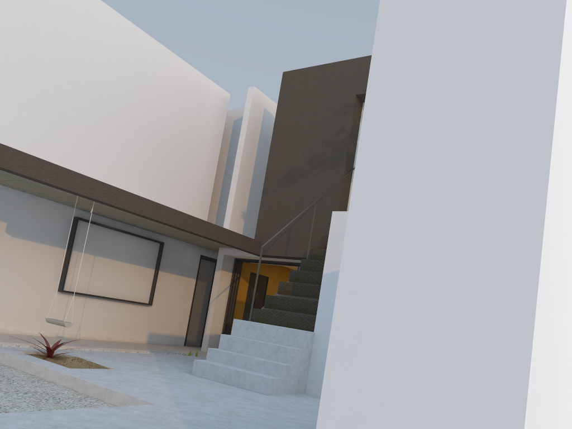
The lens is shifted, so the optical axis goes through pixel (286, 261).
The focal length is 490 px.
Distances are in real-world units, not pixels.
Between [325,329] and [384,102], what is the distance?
4.70m

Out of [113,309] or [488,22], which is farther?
[113,309]

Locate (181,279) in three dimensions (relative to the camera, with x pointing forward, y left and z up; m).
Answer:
(10.48, 2.21, -0.38)

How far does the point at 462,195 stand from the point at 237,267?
9546 mm

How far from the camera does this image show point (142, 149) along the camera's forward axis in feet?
30.9

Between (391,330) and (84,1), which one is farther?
(84,1)

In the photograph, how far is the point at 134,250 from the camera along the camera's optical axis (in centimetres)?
941

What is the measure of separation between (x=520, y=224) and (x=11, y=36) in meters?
8.43

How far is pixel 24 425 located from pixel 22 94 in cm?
646

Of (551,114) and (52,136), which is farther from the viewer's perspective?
(52,136)

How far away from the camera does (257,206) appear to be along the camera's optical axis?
11.1 metres

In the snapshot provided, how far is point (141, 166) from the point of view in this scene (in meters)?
9.43

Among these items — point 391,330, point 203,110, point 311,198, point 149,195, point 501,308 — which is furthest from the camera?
point 203,110

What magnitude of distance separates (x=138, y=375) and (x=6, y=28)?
571 cm

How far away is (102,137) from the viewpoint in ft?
28.6

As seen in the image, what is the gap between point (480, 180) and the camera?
1175mm

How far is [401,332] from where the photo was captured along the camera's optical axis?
1211 millimetres

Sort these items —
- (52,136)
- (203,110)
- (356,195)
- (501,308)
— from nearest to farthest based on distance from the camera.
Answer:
(501,308) < (356,195) < (52,136) < (203,110)

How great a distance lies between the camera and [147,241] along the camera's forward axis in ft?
31.7

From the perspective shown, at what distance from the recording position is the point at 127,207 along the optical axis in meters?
6.91

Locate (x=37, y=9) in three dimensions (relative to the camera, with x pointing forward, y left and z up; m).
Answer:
(7.65, 3.85, 3.90)

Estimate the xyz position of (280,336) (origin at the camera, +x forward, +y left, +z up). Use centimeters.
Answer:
(602, 6, -92)

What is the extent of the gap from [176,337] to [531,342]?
995 cm
